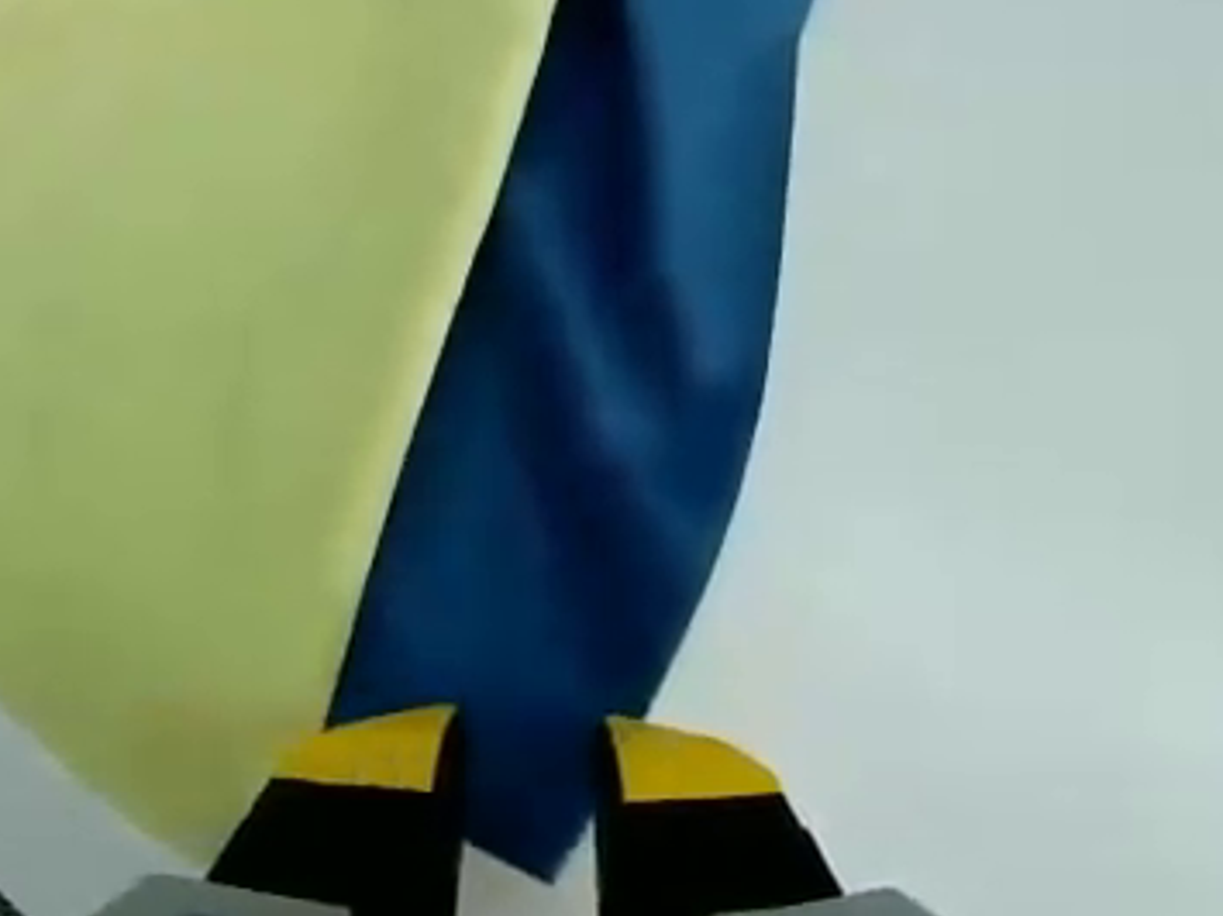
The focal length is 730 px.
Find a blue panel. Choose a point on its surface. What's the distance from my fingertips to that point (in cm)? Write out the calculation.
Where the fingertips would meet: pixel (575, 683), depth ≈ 12.8 cm
Blue panel: pixel (628, 284), depth ≈ 14.5 cm
Ahead = object depth − fingertip depth = 14.5 − 12.8 = 1.7 cm
Right of the fingertips ≈ 1.2 cm
Down from the fingertips ≈ -7.6 cm
Straight-line distance = √(ahead² + right² + down²) = √(1.7² + 1.2² + (-7.6)²) = 7.9 cm
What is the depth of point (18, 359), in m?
0.16
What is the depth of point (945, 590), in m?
0.12
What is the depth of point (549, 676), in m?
0.12
